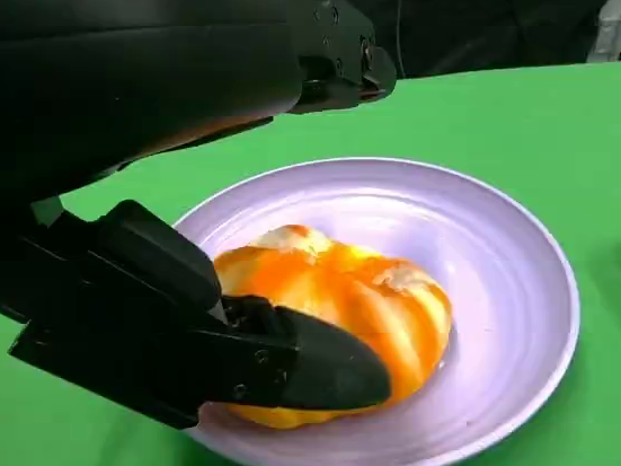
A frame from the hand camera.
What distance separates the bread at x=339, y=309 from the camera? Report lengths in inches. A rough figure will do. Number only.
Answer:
6
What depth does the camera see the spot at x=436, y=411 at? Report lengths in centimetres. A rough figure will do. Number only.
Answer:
16
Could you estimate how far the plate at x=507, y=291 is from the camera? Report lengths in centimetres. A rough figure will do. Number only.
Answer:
21
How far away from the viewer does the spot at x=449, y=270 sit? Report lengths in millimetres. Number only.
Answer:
223
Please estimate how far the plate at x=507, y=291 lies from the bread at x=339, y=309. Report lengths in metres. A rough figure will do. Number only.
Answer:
0.10
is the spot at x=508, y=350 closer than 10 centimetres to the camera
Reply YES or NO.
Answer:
NO
